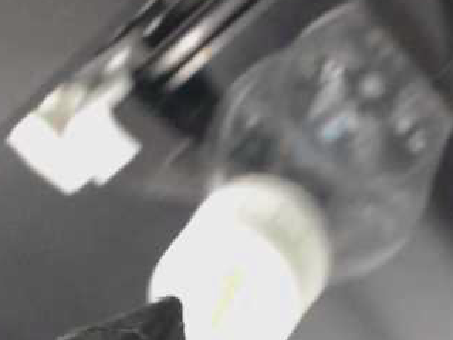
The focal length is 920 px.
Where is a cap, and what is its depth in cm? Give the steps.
Position in the image: (242, 269)
Endpoints: (182, 230), (301, 319)
Apparent size = √((301 - 182)² + (319 - 230)²) = 149 px
Real size ≈ 3.3 cm
Distance from the camera = focal length · real size / apparent size = 920 · 3.3 / 149 = 20.4 cm
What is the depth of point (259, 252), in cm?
19.0
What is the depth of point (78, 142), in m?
0.292
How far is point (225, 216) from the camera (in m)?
0.199
